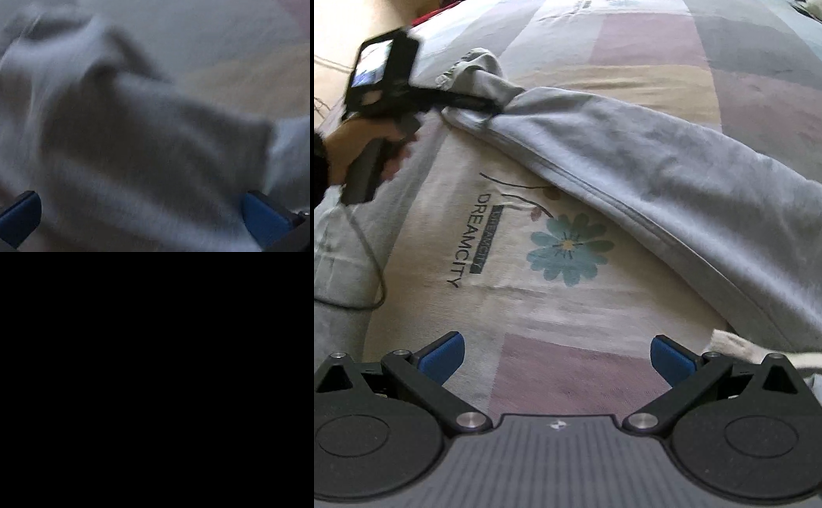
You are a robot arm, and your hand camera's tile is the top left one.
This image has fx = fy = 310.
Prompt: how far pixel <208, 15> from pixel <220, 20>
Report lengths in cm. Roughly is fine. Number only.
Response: 1

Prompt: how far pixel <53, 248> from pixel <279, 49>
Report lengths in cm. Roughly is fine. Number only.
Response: 19

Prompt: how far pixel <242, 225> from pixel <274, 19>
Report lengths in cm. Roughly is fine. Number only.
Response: 17

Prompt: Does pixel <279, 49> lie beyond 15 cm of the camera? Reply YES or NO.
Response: YES.

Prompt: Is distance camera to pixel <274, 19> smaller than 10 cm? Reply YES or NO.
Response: NO.

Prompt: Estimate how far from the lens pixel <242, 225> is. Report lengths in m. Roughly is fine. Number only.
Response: 0.12

